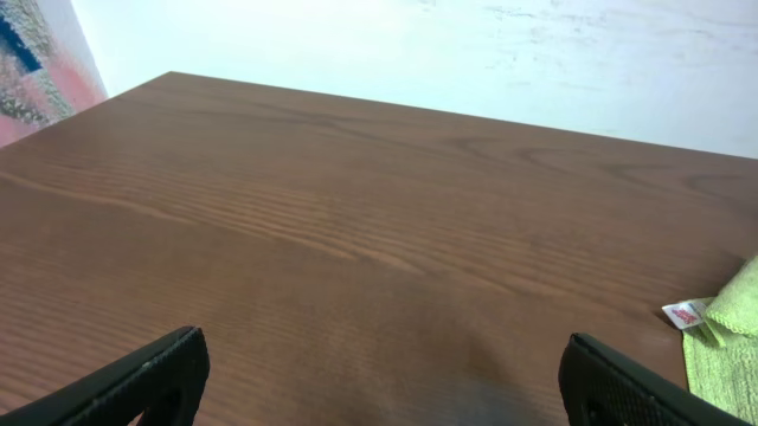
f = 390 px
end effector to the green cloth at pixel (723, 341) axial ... 5.7 inches.
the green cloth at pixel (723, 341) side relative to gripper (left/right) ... Right.
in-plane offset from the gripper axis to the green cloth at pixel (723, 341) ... Right: 10.1 inches; down: 5.5 inches.
